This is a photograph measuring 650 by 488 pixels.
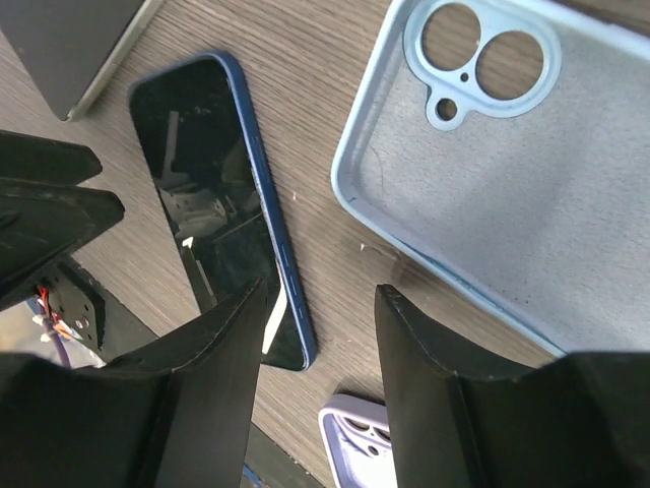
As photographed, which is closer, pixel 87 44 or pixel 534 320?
pixel 534 320

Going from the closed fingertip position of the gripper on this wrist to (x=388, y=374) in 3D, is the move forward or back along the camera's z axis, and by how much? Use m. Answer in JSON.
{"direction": "back", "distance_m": 0.035}

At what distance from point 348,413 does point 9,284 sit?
14.9cm

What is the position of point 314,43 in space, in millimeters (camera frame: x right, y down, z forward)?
(-4, -66, 130)

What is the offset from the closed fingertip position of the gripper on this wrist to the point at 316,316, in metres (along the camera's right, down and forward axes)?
(-0.002, 0.016, 0.036)

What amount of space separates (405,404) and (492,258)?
6.0cm

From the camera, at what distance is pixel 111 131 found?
0.21 meters

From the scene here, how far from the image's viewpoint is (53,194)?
147 mm

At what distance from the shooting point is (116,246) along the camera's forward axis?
266 mm

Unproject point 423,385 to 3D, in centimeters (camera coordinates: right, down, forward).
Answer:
(1.8, 2.7, 7.4)

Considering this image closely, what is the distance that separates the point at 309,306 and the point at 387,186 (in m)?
0.07

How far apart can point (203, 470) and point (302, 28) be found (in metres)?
0.13

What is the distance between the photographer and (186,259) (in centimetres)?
21.1

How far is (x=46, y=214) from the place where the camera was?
5.82 inches

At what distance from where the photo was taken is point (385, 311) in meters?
0.12

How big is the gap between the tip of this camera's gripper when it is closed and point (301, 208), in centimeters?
3.6

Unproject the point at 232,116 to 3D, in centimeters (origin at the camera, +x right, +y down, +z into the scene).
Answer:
(-3.7, -4.9, 15.4)

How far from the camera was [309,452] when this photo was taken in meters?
0.24

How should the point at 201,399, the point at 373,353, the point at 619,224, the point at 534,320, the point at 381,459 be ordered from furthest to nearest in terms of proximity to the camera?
the point at 381,459 → the point at 373,353 → the point at 534,320 → the point at 619,224 → the point at 201,399

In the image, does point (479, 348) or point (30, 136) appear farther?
point (30, 136)

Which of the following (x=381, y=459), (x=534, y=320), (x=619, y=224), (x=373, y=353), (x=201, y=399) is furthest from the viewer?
(x=381, y=459)

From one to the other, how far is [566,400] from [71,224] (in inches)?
6.74

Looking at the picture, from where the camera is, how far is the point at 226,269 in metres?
0.20

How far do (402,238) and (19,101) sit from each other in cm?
27.0

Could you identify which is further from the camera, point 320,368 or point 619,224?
point 320,368

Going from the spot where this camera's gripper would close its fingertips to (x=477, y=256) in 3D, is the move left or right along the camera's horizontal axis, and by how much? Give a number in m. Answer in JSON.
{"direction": "right", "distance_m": 0.052}

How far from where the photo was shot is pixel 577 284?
0.12 m
